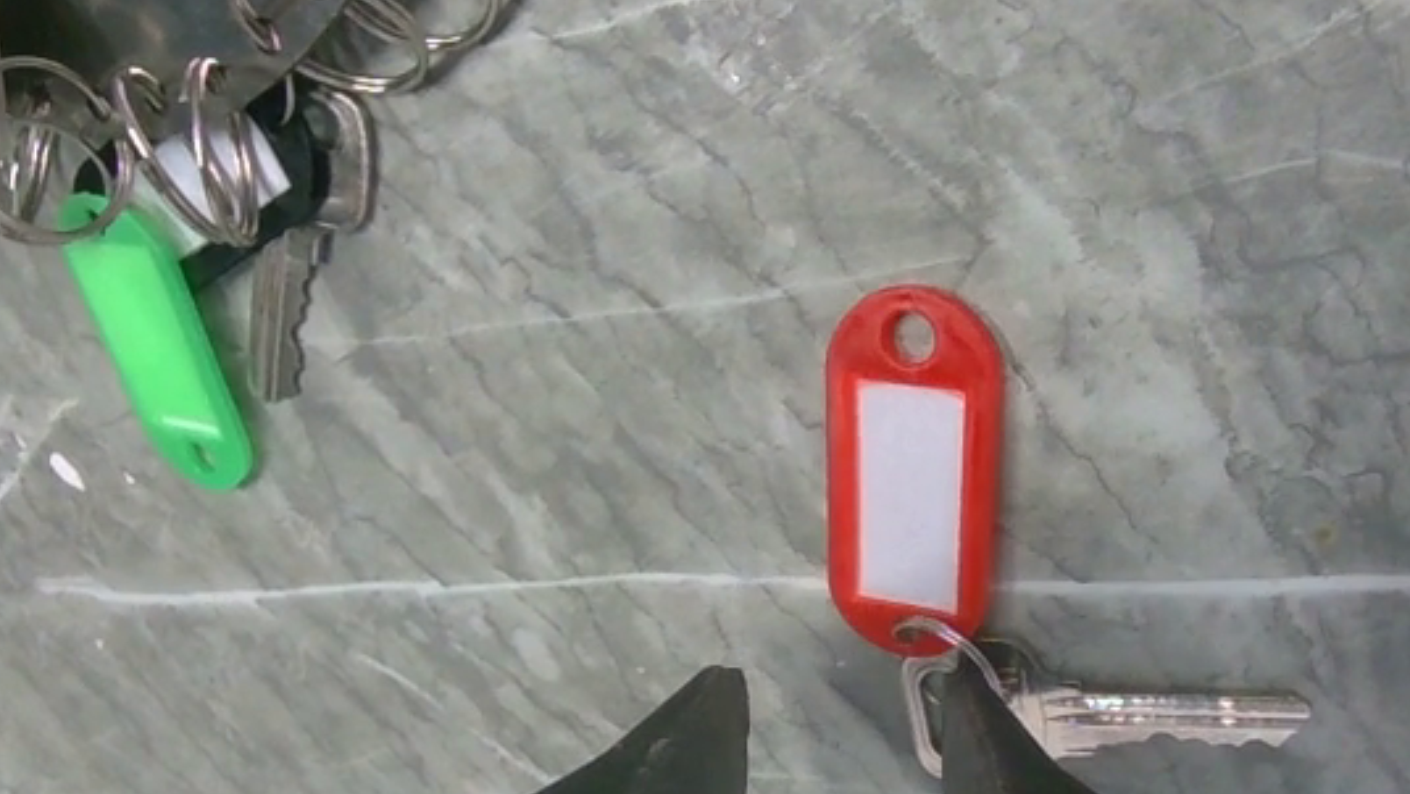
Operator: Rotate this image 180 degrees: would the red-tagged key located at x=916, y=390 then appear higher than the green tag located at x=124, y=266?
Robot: yes
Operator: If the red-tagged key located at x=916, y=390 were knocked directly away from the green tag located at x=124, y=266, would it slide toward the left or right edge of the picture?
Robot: right
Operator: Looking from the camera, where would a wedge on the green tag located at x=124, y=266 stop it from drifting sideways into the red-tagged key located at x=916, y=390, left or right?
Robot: right
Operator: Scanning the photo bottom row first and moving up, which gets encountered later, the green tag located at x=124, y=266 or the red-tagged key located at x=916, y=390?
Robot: the green tag
